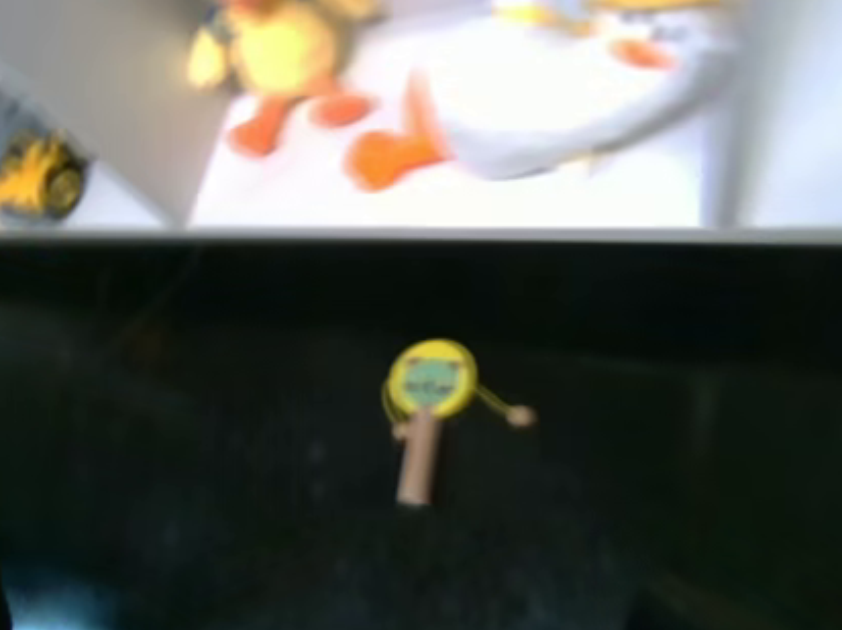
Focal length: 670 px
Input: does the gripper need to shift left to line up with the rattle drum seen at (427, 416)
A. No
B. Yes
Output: A
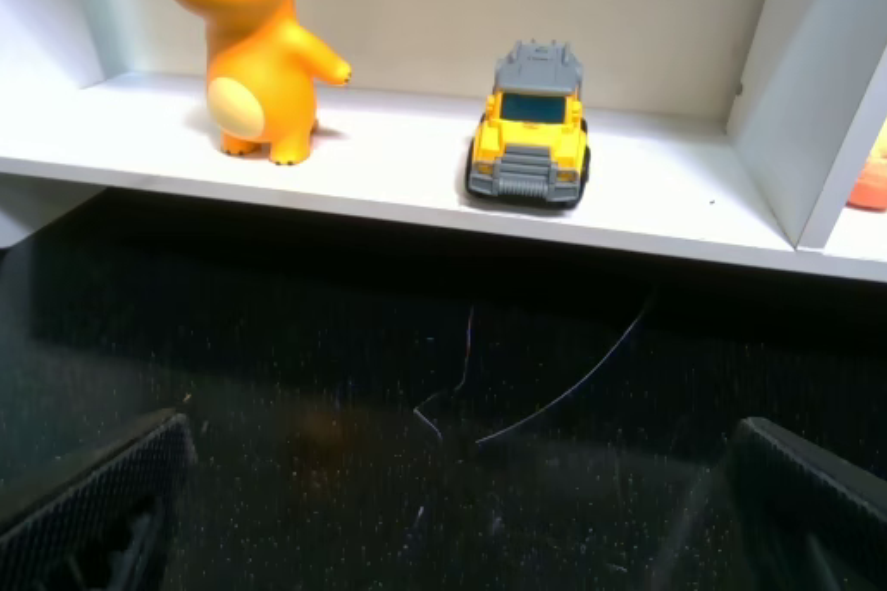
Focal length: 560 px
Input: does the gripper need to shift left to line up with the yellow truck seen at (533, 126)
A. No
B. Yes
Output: A
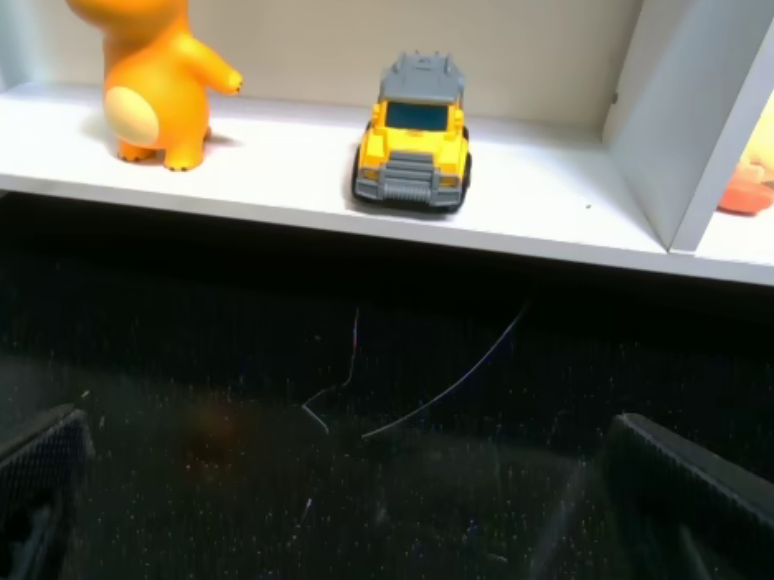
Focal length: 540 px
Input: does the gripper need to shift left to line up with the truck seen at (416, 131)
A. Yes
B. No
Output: B
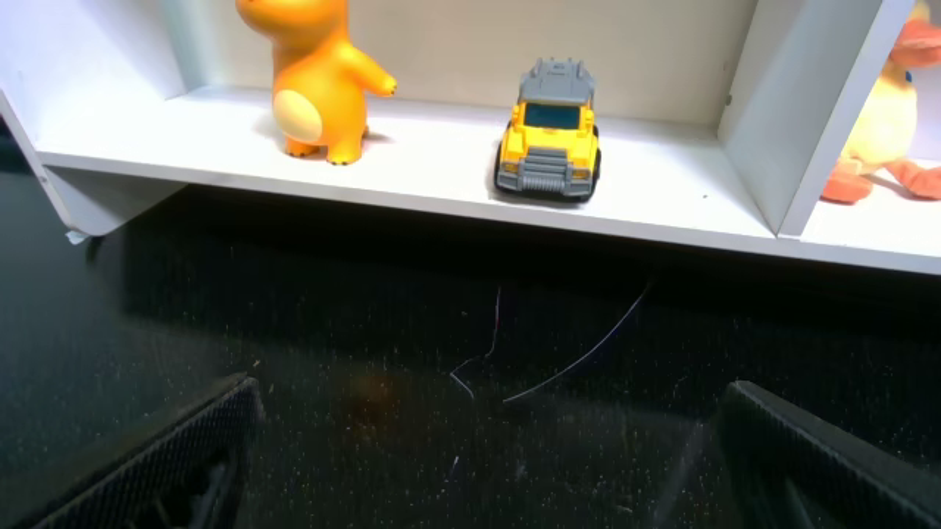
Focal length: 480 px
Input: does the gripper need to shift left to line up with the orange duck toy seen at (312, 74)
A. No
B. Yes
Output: B
